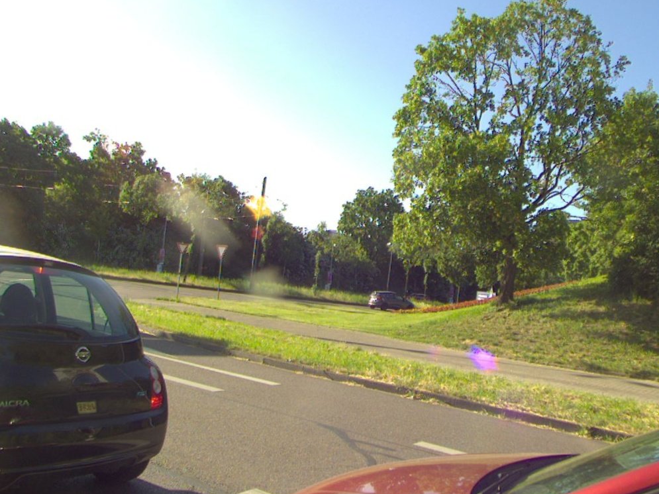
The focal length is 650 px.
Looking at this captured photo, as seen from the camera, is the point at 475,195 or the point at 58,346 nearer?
the point at 58,346

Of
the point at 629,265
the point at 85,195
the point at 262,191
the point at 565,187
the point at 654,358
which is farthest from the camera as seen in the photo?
the point at 85,195

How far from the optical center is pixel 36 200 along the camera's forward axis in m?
68.2

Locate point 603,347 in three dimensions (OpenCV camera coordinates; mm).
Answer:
(7658, 2702, 18002)

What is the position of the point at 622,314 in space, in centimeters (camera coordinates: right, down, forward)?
(911, 202, 2003)

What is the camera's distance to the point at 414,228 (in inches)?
867

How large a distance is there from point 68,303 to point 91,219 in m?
74.1

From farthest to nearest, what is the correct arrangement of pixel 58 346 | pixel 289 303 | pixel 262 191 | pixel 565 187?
pixel 262 191 → pixel 289 303 → pixel 565 187 → pixel 58 346

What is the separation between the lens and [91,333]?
13.2ft

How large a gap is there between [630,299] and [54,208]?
203 feet

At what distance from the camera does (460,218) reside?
20.2 metres

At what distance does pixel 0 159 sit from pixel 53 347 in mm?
67887

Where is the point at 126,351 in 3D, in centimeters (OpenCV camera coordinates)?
(-130, 65, 418)

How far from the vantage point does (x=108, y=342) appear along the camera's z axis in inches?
160

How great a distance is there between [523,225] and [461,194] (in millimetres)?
3413

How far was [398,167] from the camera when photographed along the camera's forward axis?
22716 millimetres

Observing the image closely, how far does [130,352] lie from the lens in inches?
167

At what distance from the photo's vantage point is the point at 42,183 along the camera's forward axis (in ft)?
220

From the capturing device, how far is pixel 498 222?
19720 mm

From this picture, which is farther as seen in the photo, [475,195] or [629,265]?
[629,265]

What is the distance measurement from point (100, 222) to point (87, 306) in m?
71.9

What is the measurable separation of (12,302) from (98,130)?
77711 millimetres

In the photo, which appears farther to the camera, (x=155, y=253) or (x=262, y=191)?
(x=155, y=253)
